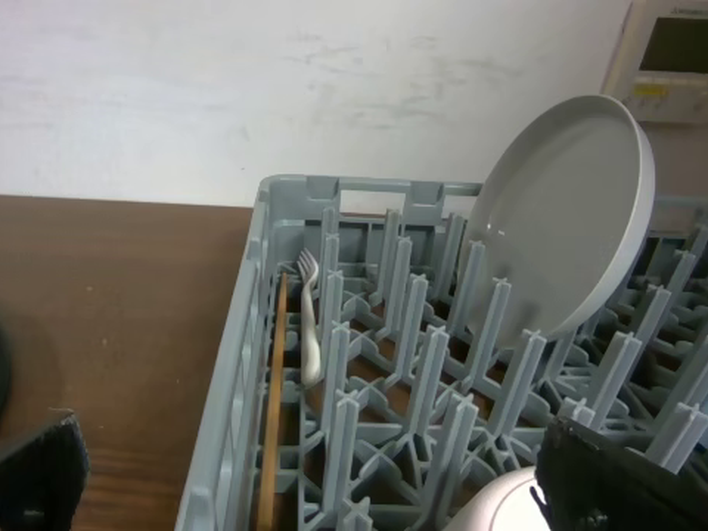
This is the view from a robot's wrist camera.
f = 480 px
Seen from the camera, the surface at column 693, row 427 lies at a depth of 23.4 centimeters.
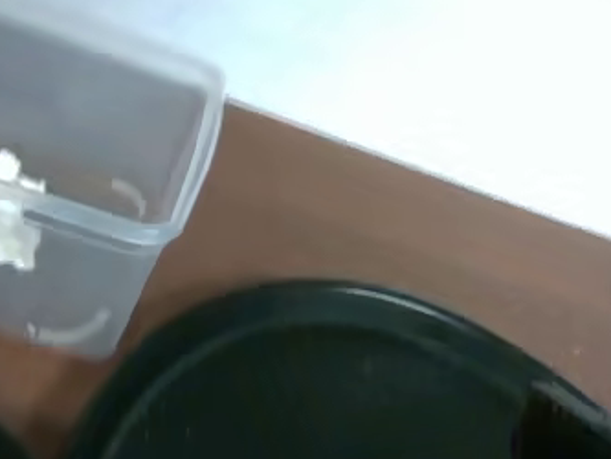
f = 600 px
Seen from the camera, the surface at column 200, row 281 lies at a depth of 36.8 centimeters.
